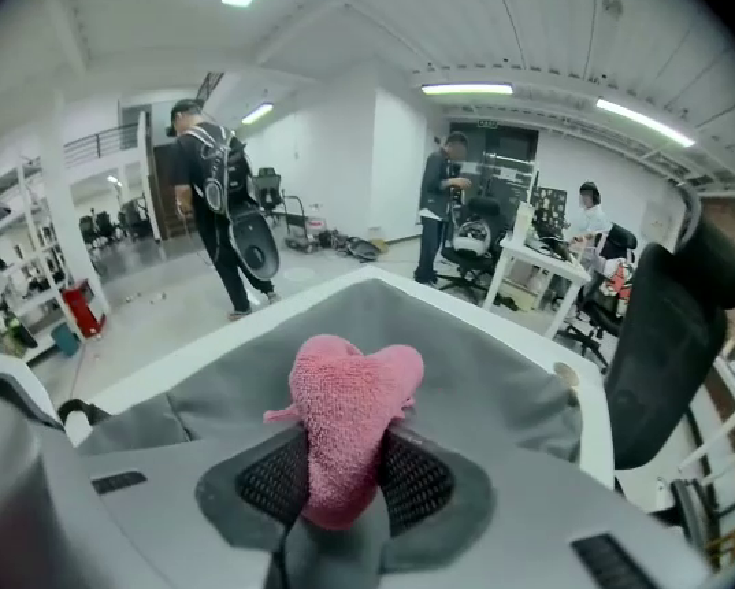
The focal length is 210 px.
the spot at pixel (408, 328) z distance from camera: 19.6 cm
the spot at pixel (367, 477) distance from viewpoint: 7.3 cm
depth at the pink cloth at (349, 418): 6.3 cm
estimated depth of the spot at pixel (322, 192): 339.8 cm
